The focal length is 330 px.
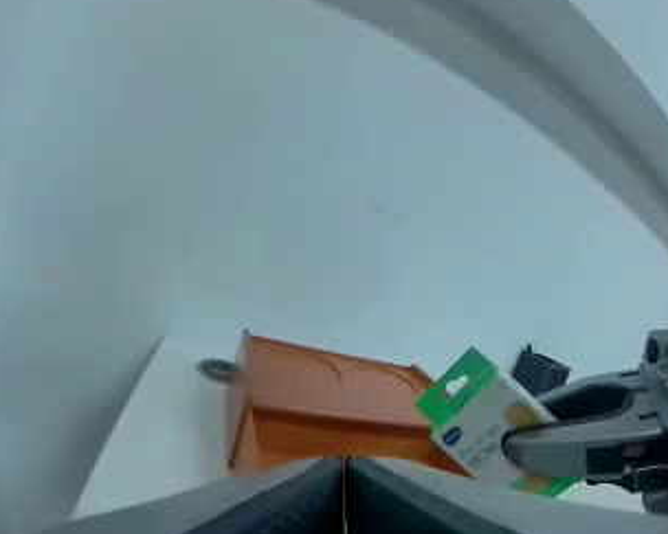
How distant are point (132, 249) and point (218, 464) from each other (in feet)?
1.380

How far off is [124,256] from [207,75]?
0.364 metres

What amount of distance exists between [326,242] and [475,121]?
17.78 inches

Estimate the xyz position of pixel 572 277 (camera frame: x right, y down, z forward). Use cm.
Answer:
(71.4, 2.1, 86.6)

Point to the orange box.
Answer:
[319,405]

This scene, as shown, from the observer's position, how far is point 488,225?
2.482 ft

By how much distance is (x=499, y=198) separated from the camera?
29.73 inches

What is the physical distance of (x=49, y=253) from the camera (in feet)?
1.699

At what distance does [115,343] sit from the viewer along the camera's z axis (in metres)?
0.571

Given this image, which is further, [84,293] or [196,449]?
[84,293]

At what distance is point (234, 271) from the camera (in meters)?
0.618

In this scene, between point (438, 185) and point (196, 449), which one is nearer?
point (196, 449)

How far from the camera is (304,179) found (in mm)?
630

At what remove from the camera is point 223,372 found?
557 mm

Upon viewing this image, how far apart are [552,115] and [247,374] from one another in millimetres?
965

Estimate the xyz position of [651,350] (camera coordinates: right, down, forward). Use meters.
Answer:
(0.234, 0.056, 0.182)

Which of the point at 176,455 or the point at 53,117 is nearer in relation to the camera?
the point at 176,455

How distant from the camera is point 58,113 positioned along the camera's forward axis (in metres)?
0.490

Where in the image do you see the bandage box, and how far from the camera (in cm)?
(475, 412), 20.3 cm
